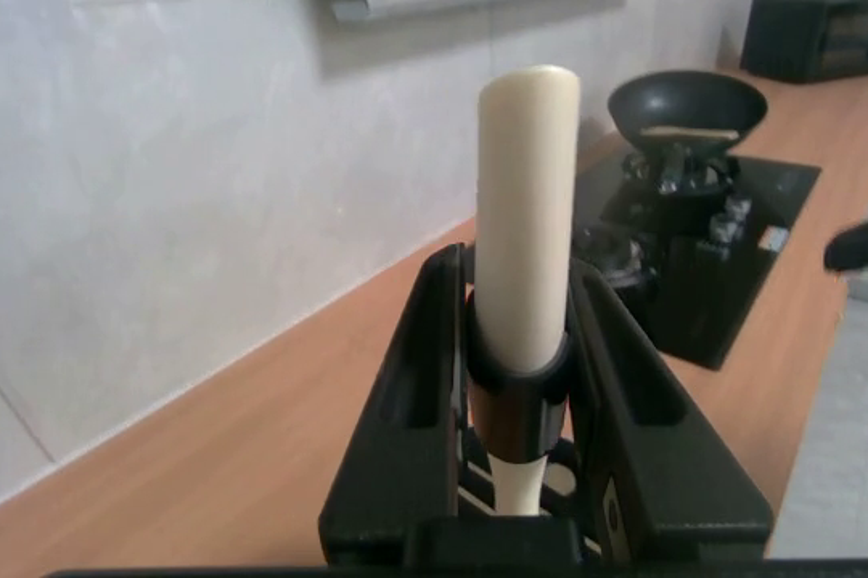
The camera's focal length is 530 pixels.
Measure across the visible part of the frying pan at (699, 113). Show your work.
Actual size ≈ 27.1 cm
Edges: (607, 106), (761, 119)
Size in pixels = sqrt((761 - 607)^2 + (119 - 106)^2) = 155 px
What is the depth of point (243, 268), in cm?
63.3
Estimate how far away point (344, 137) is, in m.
0.693
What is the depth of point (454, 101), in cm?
85.1
